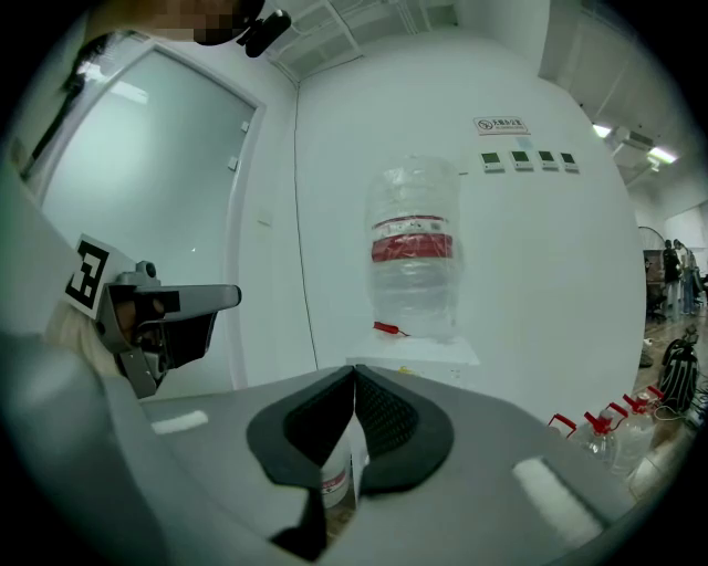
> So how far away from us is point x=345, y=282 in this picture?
About 72 cm
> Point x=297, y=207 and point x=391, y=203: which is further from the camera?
Point x=297, y=207
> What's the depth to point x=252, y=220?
About 83 cm
